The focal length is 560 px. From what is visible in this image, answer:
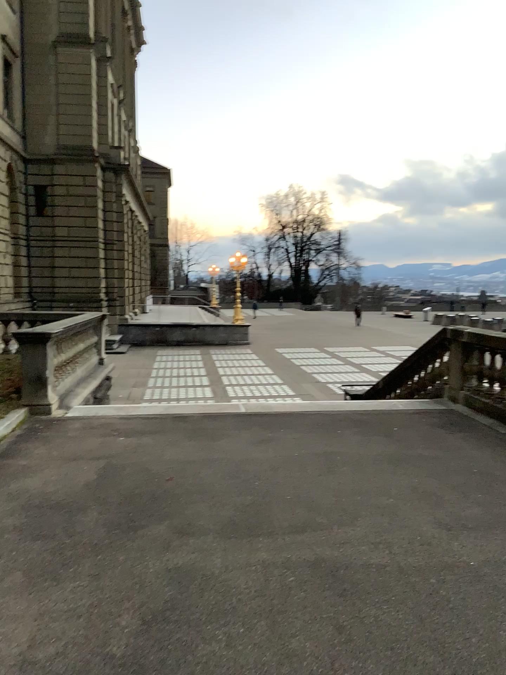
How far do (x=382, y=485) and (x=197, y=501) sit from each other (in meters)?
1.54

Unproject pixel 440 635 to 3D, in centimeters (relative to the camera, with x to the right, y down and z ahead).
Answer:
(89, 145, 266)

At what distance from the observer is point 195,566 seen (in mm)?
3260

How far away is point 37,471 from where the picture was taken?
4797 millimetres

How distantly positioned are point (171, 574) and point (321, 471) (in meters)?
2.09

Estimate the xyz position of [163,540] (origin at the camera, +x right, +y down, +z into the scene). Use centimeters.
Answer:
(-57, 135, 359)

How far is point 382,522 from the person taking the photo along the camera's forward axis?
12.9ft

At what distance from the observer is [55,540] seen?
3561mm

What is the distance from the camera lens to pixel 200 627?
2.68 metres

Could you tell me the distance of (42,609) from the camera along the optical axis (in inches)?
110

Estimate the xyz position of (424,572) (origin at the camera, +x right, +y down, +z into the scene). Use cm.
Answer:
(100, 140, 324)

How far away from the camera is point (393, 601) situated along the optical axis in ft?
9.61

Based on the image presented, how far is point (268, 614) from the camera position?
280 centimetres

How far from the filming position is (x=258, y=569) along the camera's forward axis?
3.24 m
